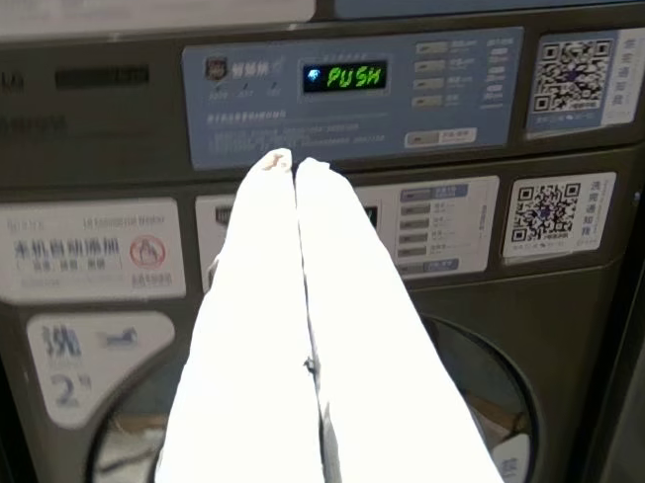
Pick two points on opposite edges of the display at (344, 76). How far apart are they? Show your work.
Physical size ≈ 6.8 cm
Edges: (303, 79), (386, 74)
Size in the image = √((386 - 303)² + (79 - 74)²) = 83 px
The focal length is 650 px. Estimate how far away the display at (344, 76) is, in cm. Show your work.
Depth = focal length · physical size / size in the image = 650 · 6.8 / 83 = 53.3 cm
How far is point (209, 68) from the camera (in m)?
0.520
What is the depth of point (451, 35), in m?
0.519
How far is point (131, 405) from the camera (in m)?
0.700
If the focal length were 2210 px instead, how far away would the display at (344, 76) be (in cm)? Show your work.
Depth = focal length · physical size / size in the image = 2210 · 6.8 / 83 = 181.1 cm
